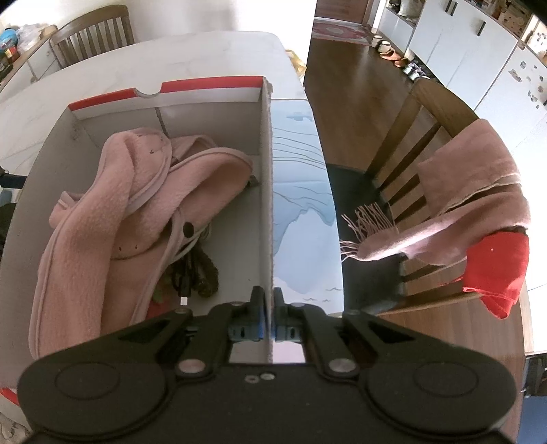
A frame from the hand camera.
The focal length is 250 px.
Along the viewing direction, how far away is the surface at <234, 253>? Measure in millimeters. 227 mm
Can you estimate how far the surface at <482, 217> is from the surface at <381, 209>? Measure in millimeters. 319 mm
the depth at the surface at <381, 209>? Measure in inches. 23.9 in
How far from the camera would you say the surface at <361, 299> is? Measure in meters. 0.525 m
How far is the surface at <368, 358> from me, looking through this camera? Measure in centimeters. 6.2 cm
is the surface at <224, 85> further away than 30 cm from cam No
